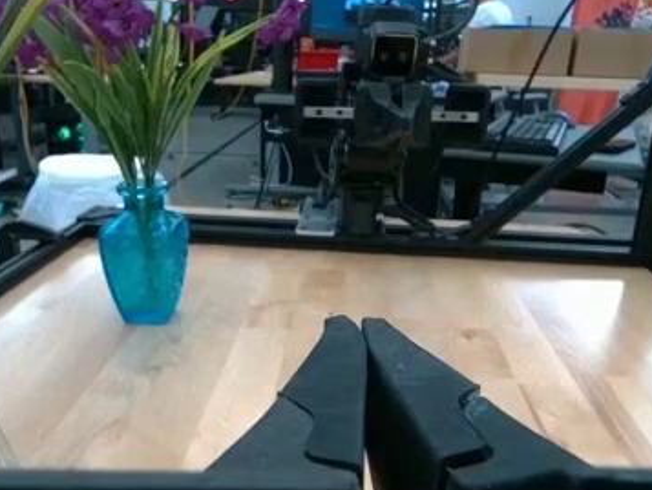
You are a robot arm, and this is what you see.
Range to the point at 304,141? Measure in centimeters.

60.1 centimeters

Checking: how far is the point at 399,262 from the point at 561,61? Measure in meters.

2.018 meters

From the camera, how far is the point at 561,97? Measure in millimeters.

2607 millimeters

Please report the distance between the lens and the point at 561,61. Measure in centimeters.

239.9 centimeters

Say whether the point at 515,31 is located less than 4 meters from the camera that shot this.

yes

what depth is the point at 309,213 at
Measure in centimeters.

83.7 centimeters

